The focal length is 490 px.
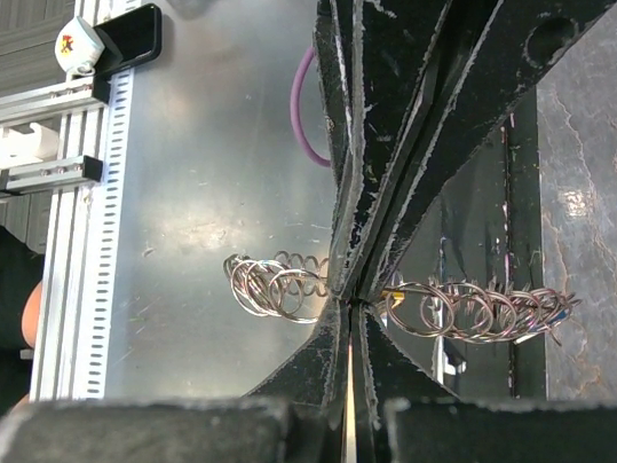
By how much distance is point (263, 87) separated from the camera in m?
0.583

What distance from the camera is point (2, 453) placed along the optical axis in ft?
0.110

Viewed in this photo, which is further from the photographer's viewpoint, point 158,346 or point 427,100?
point 158,346

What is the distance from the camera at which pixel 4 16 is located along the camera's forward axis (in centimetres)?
226.5

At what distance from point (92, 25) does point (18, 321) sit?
438 millimetres

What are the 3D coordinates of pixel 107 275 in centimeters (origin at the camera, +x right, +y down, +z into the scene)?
(-24.8, 5.6, 63.8)

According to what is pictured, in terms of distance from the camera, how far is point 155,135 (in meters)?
0.644

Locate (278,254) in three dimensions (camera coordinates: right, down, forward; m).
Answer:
(-0.030, 0.025, 0.526)

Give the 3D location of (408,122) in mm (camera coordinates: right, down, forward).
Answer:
(20, -21, 96)

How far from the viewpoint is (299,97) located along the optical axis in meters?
0.558

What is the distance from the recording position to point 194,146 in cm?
61.3

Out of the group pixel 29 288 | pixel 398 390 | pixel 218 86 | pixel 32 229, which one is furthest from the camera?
pixel 32 229

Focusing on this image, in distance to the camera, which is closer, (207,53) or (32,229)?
(207,53)

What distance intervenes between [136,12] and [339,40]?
647 mm

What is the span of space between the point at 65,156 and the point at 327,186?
1.306 ft

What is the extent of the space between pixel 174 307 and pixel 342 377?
0.526 m

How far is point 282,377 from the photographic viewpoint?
87mm

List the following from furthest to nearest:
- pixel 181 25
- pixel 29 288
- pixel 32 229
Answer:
pixel 32 229
pixel 29 288
pixel 181 25

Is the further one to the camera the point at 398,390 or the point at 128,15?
the point at 128,15

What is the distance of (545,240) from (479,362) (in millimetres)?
124

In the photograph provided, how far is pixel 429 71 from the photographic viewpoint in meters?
0.089

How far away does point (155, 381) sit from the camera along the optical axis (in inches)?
22.70

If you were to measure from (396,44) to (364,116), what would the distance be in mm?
15
